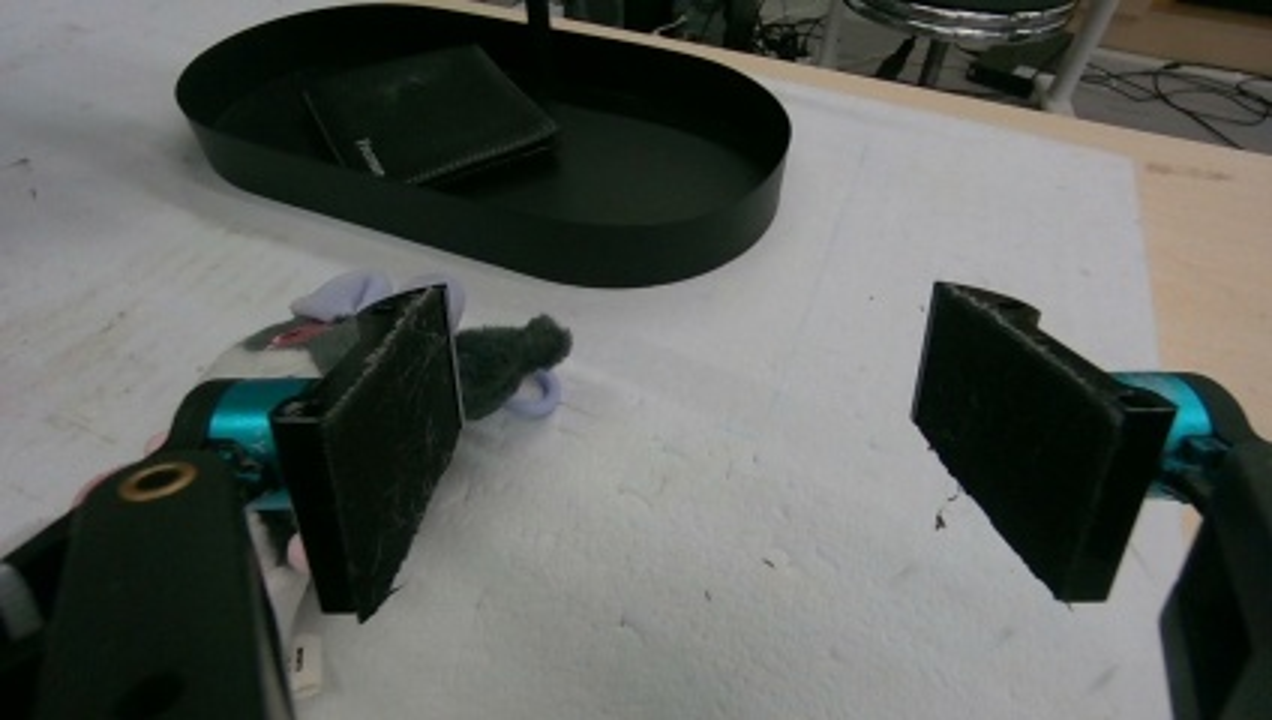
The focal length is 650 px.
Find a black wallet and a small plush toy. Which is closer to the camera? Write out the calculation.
Black wallet: pixel (427, 115), depth ≈ 30.4 cm
Small plush toy: pixel (511, 361), depth ≈ 17.7 cm
Compare the depths: 17.7 < 30.4
Closer: small plush toy
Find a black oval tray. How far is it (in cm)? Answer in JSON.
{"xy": [601, 250], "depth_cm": 23.8}
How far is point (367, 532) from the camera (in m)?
0.078
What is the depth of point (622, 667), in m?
0.159
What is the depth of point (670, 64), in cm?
32.7
